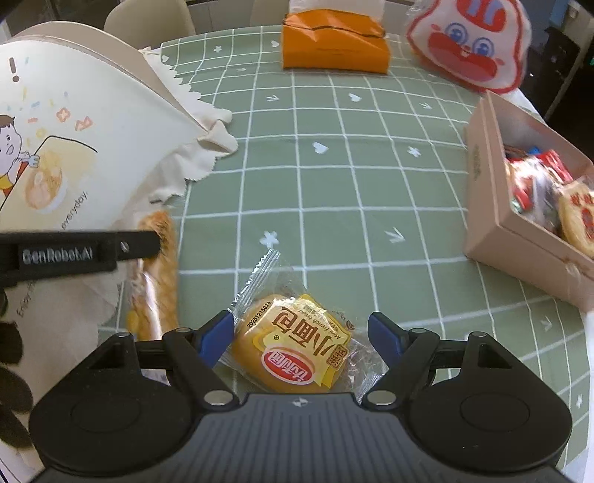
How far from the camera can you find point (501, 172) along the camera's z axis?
6.77 inches

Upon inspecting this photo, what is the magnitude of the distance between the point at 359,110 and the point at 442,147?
4.15 inches

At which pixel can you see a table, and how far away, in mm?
[333,178], 242 mm

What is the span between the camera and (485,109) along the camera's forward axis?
0.224 metres

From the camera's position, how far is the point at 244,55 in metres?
0.370

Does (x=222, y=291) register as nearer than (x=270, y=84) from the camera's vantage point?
Yes

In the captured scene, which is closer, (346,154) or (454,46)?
(346,154)

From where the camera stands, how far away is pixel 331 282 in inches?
7.86

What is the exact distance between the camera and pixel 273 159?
0.829ft

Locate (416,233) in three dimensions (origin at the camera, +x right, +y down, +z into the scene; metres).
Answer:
(0.098, -0.015, 0.218)

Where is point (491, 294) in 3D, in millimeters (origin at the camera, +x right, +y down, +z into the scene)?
(162, 37, 193)

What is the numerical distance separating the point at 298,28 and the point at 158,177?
0.883ft

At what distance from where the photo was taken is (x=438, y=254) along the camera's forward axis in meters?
0.209

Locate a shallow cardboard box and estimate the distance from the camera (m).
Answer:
(486, 208), 0.187 m

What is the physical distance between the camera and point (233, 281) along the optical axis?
0.655 feet

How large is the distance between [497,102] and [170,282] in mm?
380

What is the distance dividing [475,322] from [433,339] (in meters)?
0.140

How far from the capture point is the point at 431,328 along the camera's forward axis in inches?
7.20

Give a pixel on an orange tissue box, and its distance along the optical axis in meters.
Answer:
(333, 47), 0.300 meters

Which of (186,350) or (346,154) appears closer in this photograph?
(186,350)
